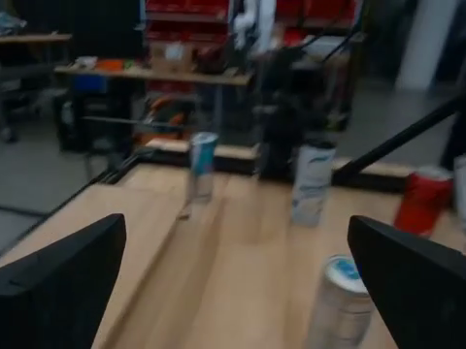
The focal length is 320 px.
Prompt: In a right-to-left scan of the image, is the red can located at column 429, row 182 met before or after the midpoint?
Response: before

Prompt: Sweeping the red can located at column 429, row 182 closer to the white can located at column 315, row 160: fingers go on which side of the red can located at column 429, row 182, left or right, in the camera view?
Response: right

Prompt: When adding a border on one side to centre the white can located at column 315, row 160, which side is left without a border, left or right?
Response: left

